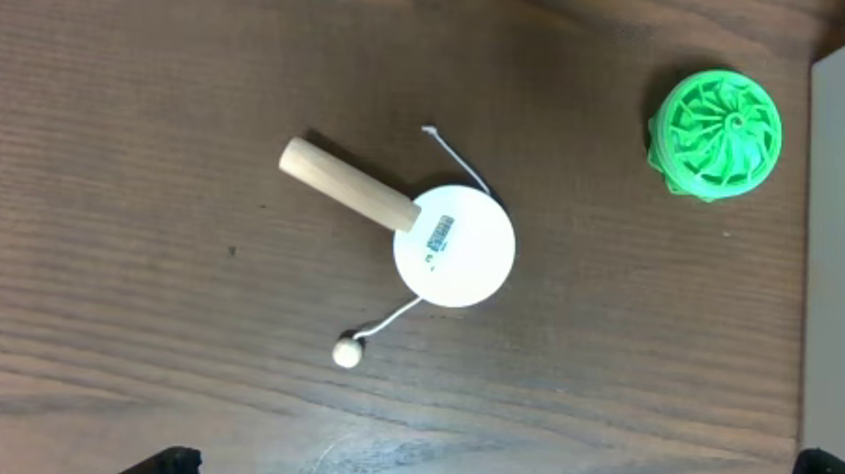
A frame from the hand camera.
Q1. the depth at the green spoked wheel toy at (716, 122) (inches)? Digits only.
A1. 9.5

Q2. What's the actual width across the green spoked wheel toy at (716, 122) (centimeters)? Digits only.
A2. 5.2

